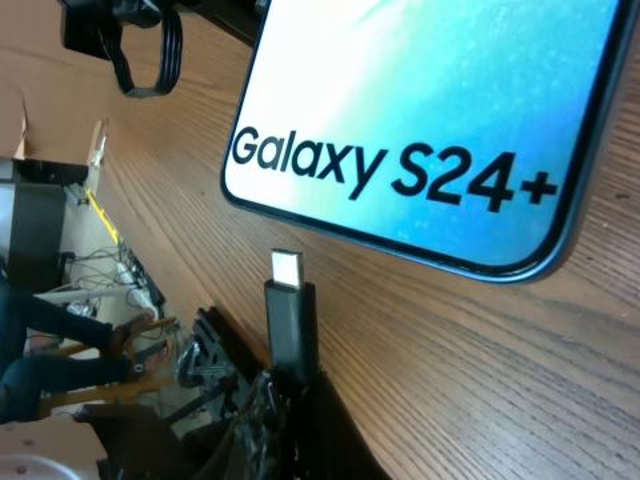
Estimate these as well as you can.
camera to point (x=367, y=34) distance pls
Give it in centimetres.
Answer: 7.9 centimetres
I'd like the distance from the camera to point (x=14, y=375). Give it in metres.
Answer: 1.609 metres
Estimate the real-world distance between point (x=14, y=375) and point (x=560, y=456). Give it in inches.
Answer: 76.4 inches
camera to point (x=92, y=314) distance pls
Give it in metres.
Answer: 3.086 metres
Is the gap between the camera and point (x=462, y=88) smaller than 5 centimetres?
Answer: No
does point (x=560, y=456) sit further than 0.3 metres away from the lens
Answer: No
